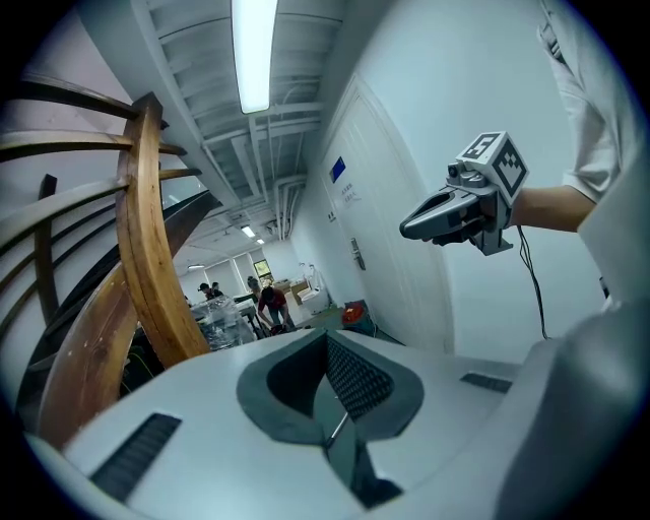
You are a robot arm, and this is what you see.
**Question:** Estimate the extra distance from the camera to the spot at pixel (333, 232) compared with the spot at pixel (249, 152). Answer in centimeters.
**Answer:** 68.1 cm

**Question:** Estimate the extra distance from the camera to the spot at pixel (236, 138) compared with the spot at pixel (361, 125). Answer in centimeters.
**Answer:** 20.9 cm

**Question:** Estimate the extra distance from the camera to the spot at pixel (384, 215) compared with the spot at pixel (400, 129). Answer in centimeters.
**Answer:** 40.2 cm

